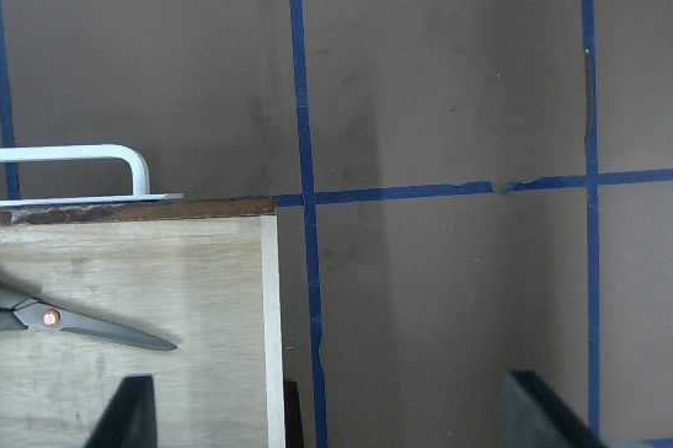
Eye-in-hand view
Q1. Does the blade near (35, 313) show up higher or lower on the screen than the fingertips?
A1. higher

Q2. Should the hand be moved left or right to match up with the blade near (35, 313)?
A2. left

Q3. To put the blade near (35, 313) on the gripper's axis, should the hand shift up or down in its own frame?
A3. down

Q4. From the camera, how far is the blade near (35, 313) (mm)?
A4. 361

